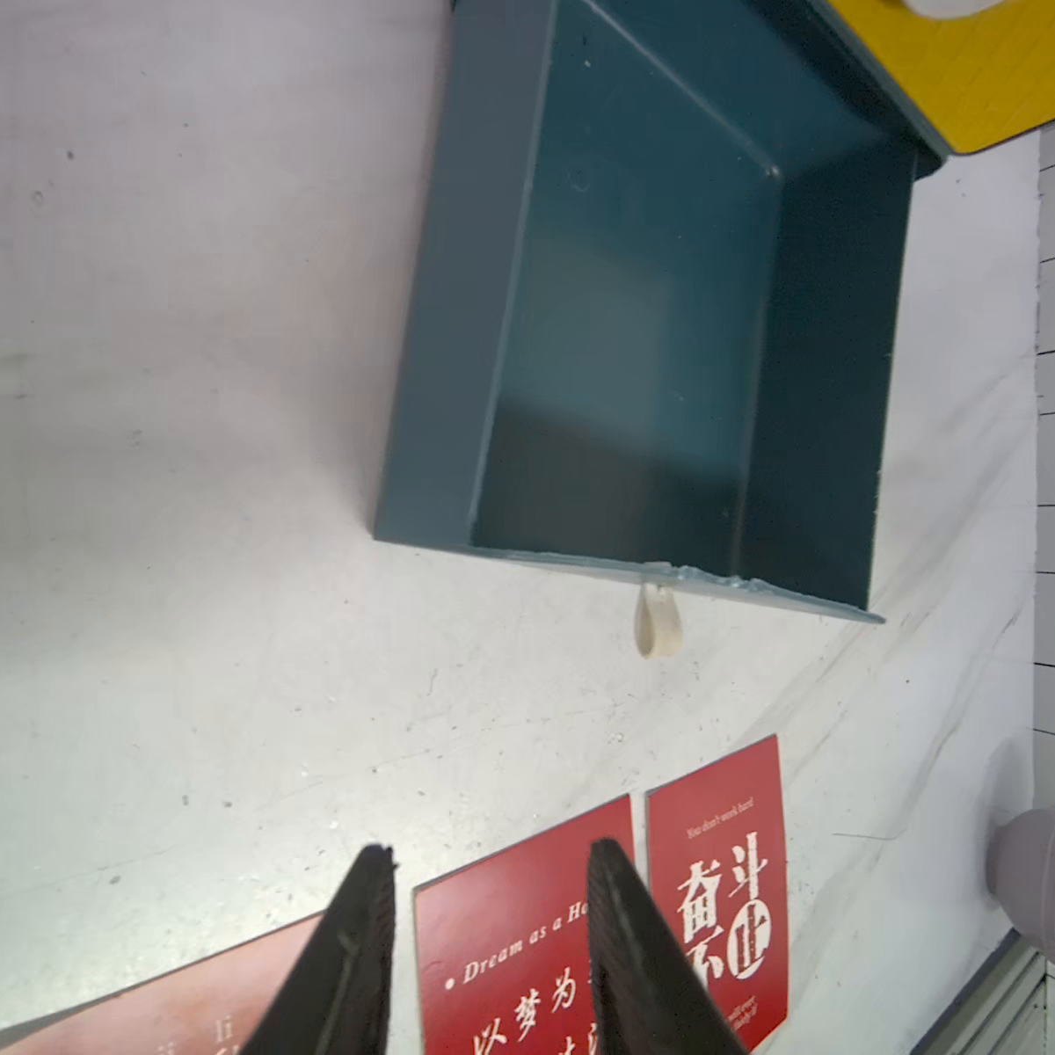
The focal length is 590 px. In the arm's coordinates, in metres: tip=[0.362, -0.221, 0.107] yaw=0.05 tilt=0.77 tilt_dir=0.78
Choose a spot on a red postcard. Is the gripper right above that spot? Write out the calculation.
Red postcard: pixel (716, 815)
Going straight down, the gripper lands at: (292, 723)
Gap right in the picture ~ 0.197 m
Gap up in the picture ~ -0.074 m
Picture right, in the arm's axes = (cos(yaw), sin(yaw)) = (cos(0.05), sin(0.05)) = (0.999, 0.050)
Picture up, in the arm's axes = (-sin(yaw), cos(yaw)) = (-0.050, 0.999)
Move = gap right * picture right + gap up * picture up = 0.197 * (0.999, 0.050) + (-0.074) * (-0.050, 0.999) = (0.201, -0.064) m
New position = tip + move = (0.362, -0.221) + (0.201, -0.064) = (0.563, -0.285) m
Distance to move = sqrt(0.201**2 + (-0.064)**2) = 0.211 m
Lined up (within 0.02 m)? 0.211 >= 0.02, so no
